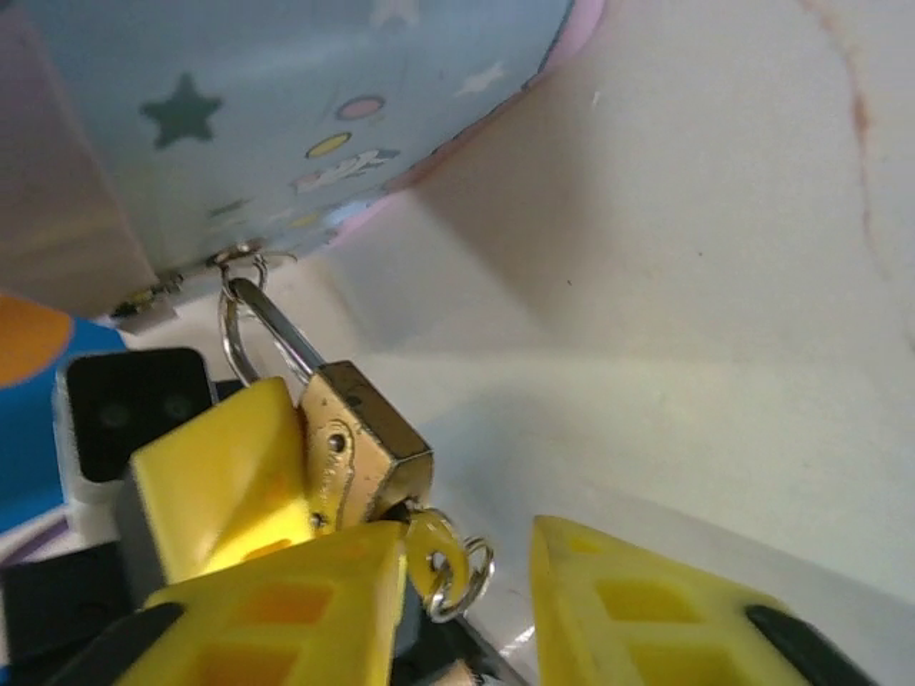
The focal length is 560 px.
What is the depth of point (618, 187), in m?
0.078
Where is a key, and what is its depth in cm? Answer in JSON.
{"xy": [426, 548], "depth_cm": 8.9}
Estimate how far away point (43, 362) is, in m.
0.615
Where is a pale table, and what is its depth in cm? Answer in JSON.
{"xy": [686, 257], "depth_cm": 7.3}
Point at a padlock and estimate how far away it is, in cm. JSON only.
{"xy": [362, 446], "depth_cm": 8.8}
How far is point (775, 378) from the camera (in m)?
0.070
